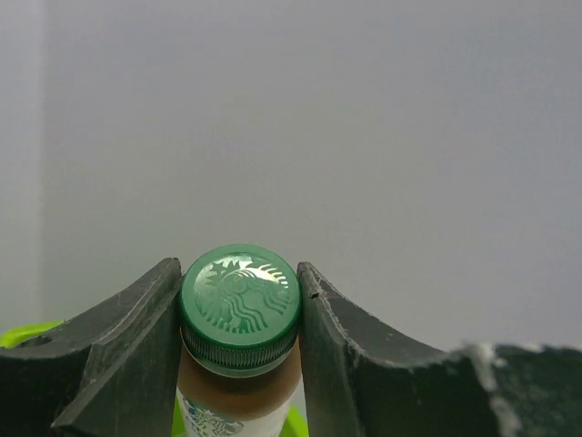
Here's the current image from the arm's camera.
The picture puts the surface at (486, 129) at a depth of 58.3 cm.
The surface at (80, 206) lies at roughly 59.3 cm from the camera.
The scene depth at the surface at (506, 302) is 68.3 cm.
Going straight from the surface at (48, 185) to the surface at (486, 129) covers 65.7 cm.
Measured from the camera, the surface at (48, 185) is 57.7 cm away.
The picture puts the surface at (437, 245) at a depth of 64.2 cm.
